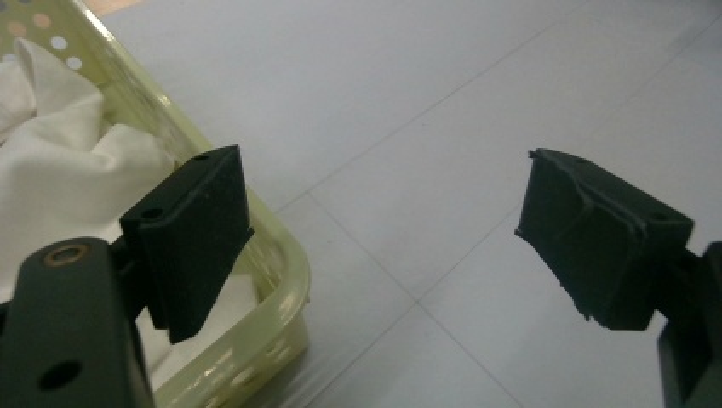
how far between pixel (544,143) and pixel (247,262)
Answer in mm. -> About 199 millimeters.
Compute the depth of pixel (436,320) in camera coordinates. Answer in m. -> That's 0.178 meters.
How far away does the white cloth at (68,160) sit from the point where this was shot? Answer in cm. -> Estimated at 18.0 centimeters.
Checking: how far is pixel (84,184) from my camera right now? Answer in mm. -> Close to 185 millimeters.
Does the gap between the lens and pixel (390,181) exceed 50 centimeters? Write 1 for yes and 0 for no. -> 0
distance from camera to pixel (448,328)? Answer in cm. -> Looks like 17.6 centimeters.
